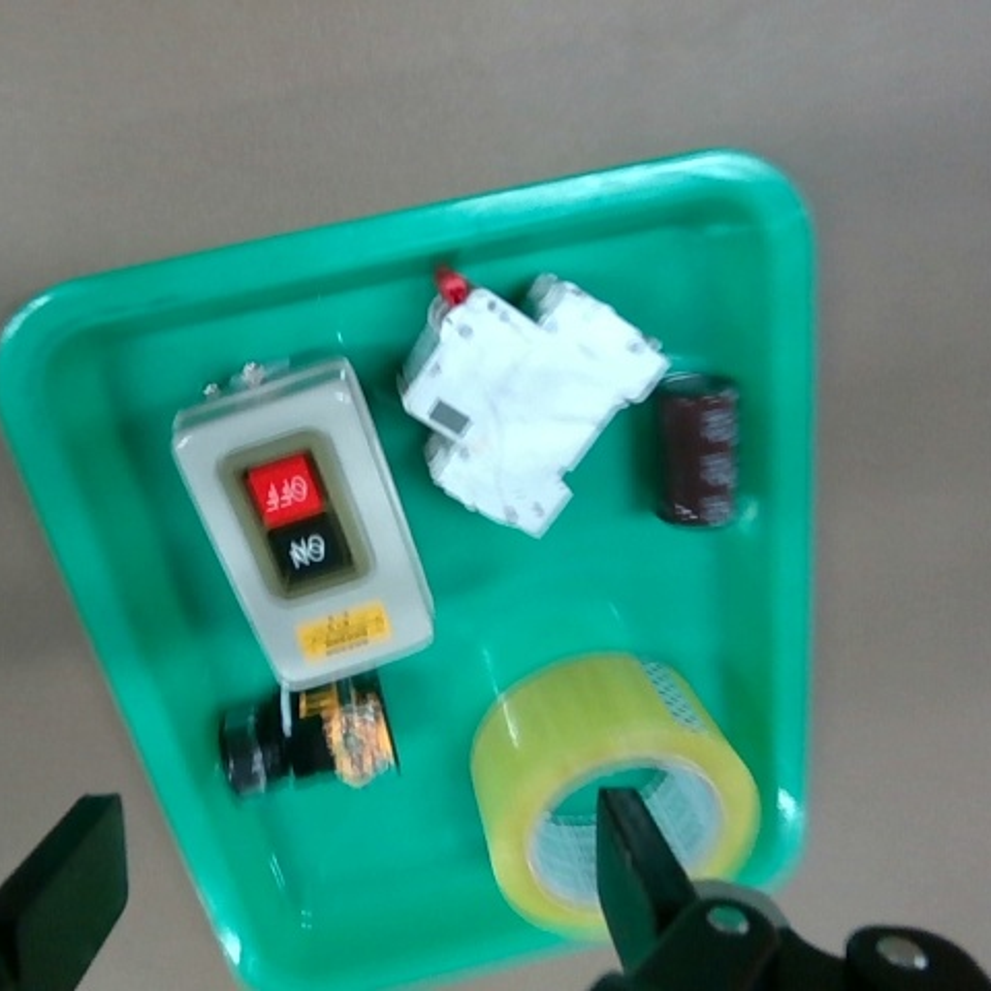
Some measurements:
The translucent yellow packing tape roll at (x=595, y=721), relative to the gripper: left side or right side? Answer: right
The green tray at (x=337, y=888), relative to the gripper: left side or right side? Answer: left
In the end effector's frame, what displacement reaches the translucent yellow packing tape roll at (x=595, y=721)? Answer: Right 8.0 centimetres, then down 3.4 centimetres, then forward 14.1 centimetres
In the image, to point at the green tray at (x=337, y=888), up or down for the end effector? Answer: down
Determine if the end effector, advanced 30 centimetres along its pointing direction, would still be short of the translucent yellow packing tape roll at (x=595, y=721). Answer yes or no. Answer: No
